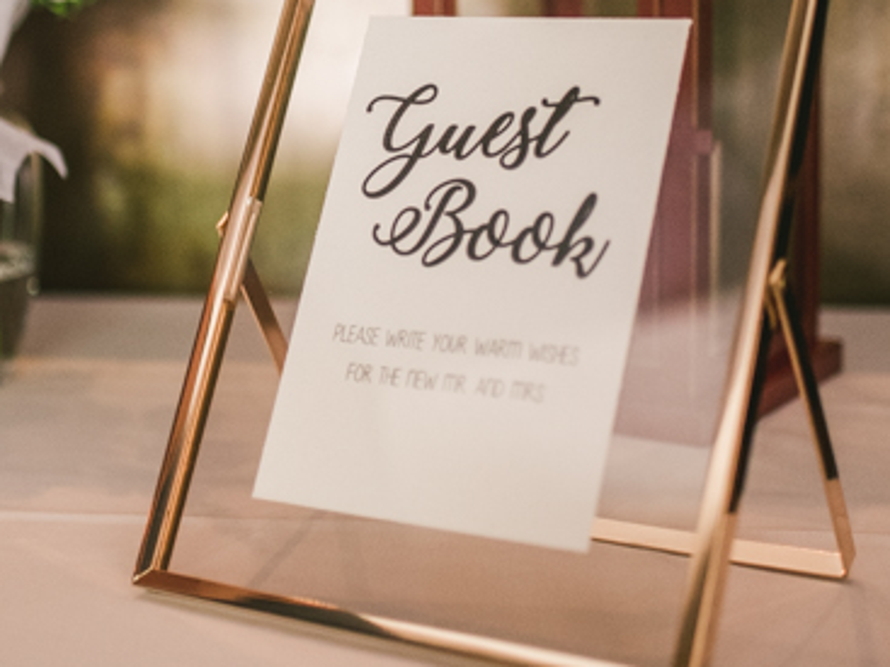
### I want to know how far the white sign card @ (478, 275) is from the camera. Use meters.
Approximately 0.590m.

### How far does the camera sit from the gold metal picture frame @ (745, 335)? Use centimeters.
About 55.4cm.

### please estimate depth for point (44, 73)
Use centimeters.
Somewhere near 100.7cm.

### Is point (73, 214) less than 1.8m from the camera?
yes

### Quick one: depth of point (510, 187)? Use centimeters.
Roughly 59.4cm.

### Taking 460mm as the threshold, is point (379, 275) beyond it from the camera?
yes

